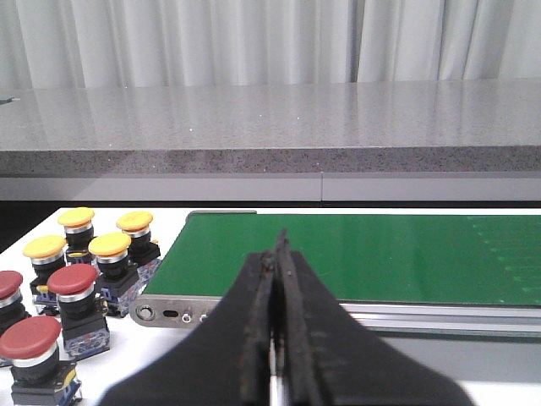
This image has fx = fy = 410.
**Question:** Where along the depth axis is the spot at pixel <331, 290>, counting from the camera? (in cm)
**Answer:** 32.5 centimetres

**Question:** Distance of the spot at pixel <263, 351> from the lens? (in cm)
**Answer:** 7.0 centimetres

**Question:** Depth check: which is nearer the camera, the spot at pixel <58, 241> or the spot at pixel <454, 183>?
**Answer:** the spot at pixel <58, 241>

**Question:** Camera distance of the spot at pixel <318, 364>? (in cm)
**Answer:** 6.0 centimetres

